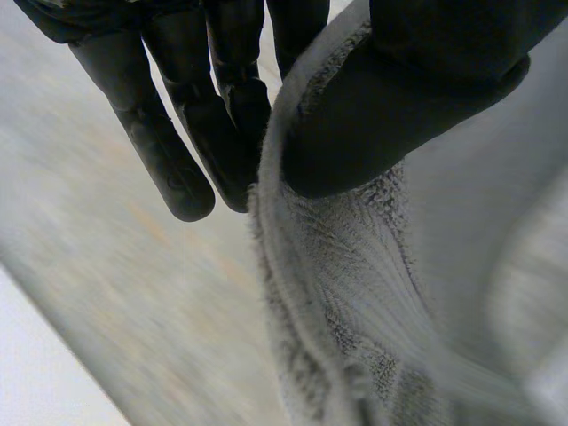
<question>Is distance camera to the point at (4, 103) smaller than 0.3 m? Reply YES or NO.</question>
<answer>NO.</answer>
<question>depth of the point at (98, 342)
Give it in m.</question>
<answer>0.559</answer>
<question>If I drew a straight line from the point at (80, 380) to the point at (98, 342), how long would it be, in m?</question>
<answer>0.060</answer>
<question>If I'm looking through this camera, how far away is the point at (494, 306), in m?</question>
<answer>0.520</answer>
